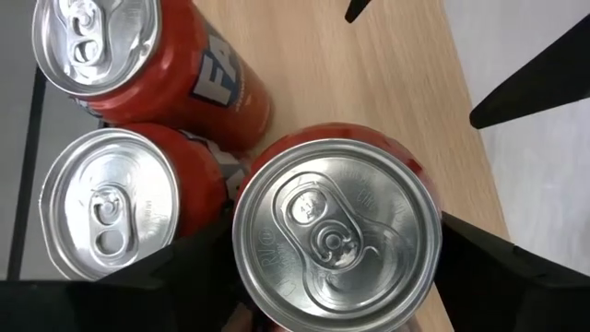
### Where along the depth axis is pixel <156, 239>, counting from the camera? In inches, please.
3.7 in.

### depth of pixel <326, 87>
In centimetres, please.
I'd say 21.5 cm.

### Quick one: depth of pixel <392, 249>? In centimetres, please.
About 7.6 cm.

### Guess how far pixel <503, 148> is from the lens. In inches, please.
It's 9.0 in away.

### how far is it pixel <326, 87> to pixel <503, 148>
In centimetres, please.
Somewhere around 14.5 cm.

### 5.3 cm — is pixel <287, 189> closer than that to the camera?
No.

